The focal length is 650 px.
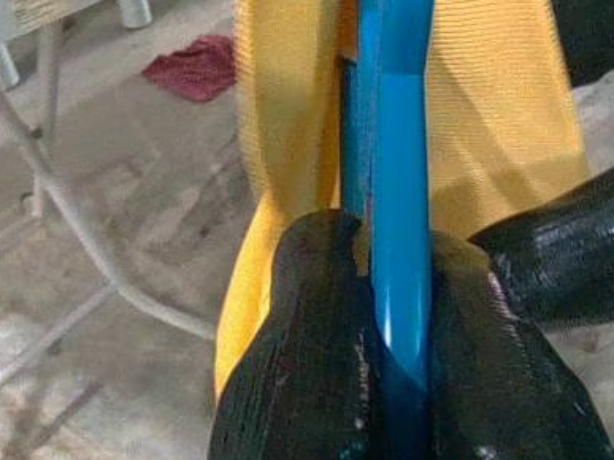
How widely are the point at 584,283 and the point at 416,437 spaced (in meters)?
0.053

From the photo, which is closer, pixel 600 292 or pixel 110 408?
pixel 600 292

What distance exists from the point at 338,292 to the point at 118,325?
3.419 ft

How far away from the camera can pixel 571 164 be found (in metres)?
0.137

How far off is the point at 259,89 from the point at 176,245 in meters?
1.094

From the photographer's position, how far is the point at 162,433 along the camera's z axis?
3.040 ft

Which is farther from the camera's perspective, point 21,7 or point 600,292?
point 21,7

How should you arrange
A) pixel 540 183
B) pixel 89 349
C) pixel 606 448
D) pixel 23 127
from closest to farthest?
pixel 606 448 < pixel 540 183 < pixel 23 127 < pixel 89 349

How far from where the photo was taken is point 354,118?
0.125 meters

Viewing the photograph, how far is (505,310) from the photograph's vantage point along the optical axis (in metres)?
0.070

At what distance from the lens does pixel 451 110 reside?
0.434 ft

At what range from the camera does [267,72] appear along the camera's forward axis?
0.115 m

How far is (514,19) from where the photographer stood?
0.125 m

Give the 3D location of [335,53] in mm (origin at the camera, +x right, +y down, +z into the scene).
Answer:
(6, -34, 123)

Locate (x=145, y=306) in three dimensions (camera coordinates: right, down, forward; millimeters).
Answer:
(-233, 111, 956)

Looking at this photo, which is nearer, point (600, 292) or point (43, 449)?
point (600, 292)

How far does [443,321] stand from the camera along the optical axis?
6.9 centimetres

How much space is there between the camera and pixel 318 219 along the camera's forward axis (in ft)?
0.294

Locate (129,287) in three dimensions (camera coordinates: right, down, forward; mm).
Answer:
(-253, 82, 944)

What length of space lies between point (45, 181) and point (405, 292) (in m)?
0.867

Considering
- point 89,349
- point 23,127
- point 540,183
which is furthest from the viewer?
point 89,349

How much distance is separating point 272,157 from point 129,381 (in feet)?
3.055

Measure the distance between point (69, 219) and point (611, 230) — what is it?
0.863 meters
